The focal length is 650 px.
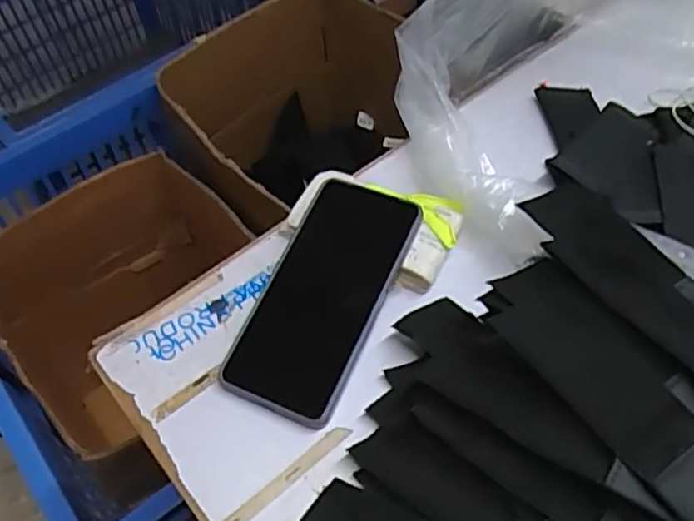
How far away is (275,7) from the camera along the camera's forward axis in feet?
3.431

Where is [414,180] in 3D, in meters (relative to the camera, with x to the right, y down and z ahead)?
(0.054, -0.063, 0.513)

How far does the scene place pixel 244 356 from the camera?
0.417 meters

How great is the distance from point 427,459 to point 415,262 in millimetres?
137

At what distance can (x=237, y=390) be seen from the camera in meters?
0.406

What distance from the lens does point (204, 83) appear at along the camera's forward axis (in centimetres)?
112.6

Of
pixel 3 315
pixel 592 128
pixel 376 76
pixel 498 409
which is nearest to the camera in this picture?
pixel 498 409

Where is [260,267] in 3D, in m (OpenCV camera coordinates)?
(-0.062, 0.005, 0.466)

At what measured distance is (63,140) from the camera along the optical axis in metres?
1.023

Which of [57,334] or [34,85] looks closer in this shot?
[57,334]

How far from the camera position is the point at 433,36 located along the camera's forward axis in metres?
0.488

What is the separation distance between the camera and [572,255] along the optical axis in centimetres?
37.3

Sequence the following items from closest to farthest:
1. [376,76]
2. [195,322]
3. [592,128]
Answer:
[195,322] → [592,128] → [376,76]

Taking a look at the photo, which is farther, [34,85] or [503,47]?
[34,85]

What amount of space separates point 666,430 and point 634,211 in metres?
0.202

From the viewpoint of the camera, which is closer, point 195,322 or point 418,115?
point 195,322

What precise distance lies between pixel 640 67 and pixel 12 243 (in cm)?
86.9

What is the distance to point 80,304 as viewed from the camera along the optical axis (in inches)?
42.32

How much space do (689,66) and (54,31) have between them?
1.458 m

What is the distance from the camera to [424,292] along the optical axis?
44.6 cm

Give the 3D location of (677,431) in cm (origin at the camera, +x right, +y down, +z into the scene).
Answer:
(15.2, 7.8, 29.7)

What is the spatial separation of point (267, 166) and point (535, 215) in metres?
0.835

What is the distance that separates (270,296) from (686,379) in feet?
0.836
